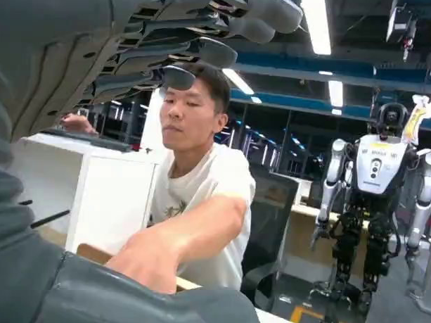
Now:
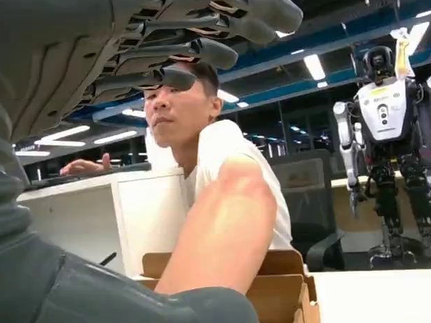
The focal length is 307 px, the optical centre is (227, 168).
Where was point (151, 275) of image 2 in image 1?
hidden
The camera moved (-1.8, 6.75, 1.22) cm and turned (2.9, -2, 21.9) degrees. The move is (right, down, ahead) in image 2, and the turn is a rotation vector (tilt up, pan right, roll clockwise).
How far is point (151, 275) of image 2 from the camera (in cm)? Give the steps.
Match in image 1: hidden, so can't triangulate
Depth: about 35.3 cm
